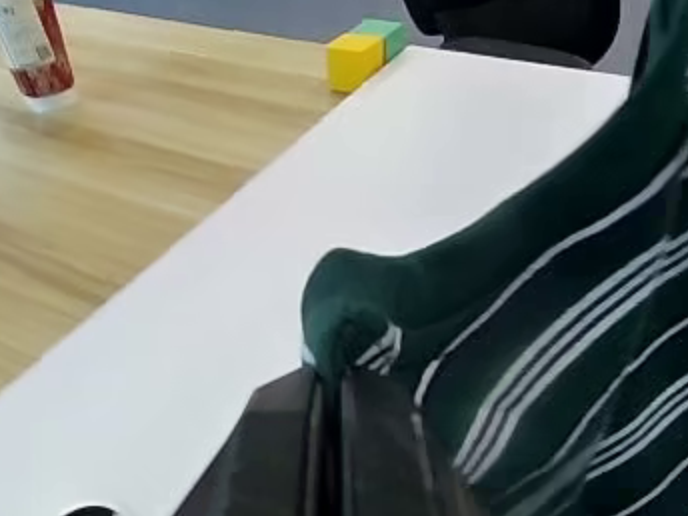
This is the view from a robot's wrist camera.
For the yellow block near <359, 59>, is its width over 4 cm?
yes
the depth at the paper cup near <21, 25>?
about 23.5 in
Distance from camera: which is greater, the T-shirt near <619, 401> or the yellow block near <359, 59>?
the yellow block
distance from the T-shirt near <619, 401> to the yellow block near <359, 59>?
about 23.0 in
